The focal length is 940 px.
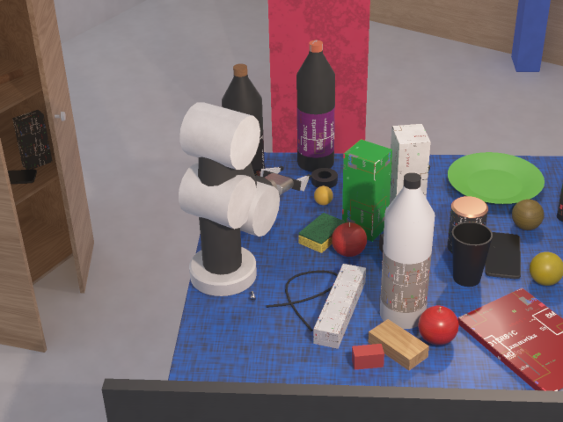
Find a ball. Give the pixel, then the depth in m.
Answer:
(323, 195), 2.074 m

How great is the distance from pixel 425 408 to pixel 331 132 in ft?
3.46

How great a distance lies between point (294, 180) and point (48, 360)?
1180 mm

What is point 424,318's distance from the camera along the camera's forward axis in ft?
5.58

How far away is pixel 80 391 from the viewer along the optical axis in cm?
266.7

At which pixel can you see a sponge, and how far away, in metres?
(319, 232), 1.968 metres

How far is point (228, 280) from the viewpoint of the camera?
183.6cm

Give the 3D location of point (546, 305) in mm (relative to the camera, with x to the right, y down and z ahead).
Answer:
(512, 182, 1807)

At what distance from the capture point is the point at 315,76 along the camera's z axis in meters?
2.08

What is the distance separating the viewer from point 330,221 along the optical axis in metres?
2.00

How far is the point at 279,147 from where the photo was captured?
3.54 meters

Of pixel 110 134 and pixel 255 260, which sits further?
pixel 110 134

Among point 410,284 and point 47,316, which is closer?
point 410,284

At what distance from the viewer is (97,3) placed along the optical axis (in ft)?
15.52

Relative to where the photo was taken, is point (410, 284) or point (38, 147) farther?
point (38, 147)

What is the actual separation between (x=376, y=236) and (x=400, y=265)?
0.32 meters

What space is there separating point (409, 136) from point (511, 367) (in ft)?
1.78

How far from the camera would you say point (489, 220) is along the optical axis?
204.3 centimetres

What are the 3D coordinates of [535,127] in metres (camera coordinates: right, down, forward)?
(1.040, -0.341, 3.839)
